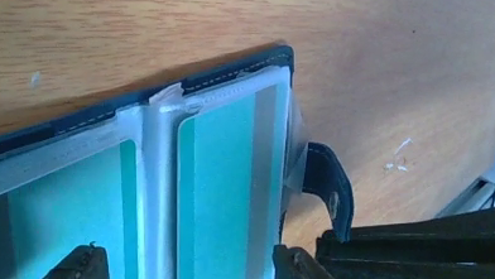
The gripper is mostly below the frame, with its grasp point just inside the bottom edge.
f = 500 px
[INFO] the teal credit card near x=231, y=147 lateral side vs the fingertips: right
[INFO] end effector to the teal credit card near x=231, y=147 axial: 6 centimetres
